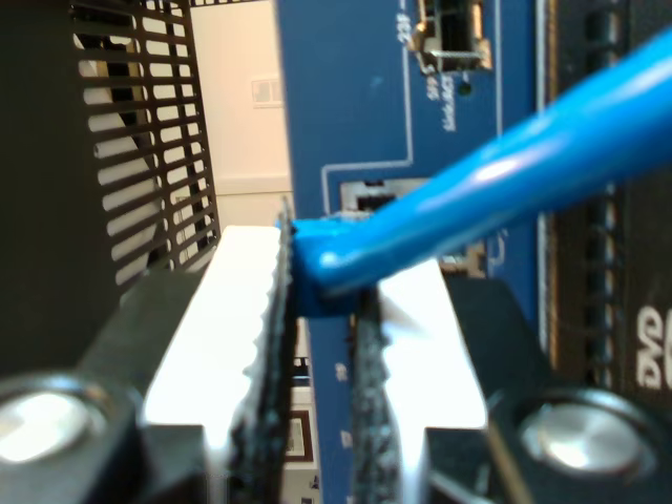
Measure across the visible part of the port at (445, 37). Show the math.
Real span ~ 1.2 cm
Edges: (412, 37), (484, 37)
Apparent span = 484 - 412 = 72 px
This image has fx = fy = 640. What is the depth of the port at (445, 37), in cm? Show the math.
Distance = focal length * real span / apparent span = 640 * 1.2 / 72 = 10.7 cm
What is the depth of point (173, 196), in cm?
44.8
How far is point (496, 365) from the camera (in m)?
0.074
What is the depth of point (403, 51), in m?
0.110
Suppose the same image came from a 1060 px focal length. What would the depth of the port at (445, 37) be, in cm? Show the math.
Distance = focal length * real span / apparent span = 1060 * 1.2 / 72 = 17.7 cm
